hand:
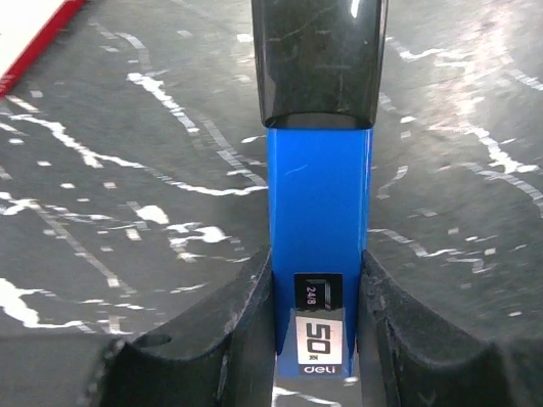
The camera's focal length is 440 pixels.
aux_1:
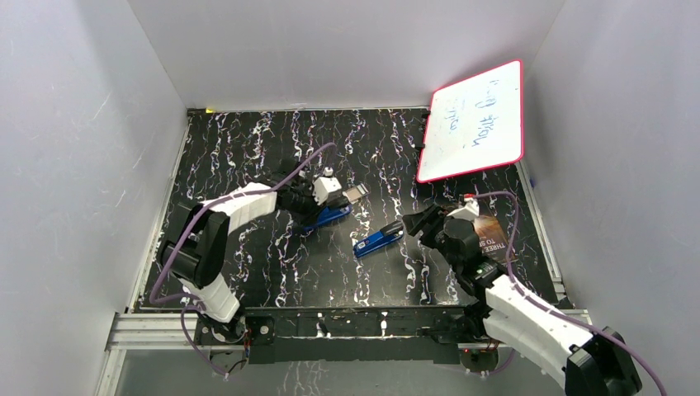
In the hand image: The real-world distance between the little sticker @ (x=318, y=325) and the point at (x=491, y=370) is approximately 0.09 meters.
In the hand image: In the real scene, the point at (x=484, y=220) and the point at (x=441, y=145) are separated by 0.03 meters, point to point.
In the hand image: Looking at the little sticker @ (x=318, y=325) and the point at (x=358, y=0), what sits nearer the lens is the point at (x=358, y=0).
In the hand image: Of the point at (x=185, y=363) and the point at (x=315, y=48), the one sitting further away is the point at (x=315, y=48).
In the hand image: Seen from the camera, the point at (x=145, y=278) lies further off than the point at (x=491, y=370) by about 0.14 meters.
